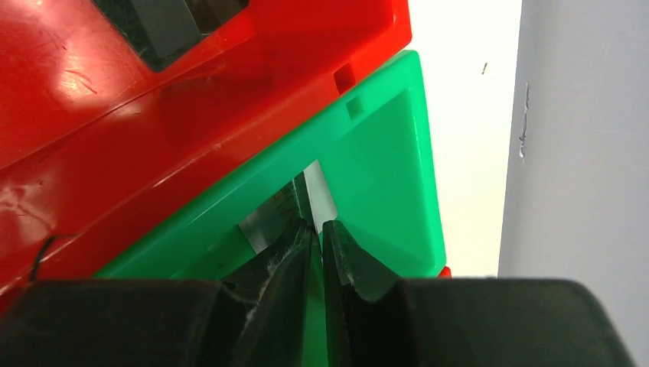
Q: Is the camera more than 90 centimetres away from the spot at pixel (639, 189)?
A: no
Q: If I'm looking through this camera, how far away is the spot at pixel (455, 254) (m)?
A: 0.389
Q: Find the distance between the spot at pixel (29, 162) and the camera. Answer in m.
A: 0.108
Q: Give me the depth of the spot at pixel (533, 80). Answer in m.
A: 0.377
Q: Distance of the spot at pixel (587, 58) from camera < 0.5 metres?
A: yes
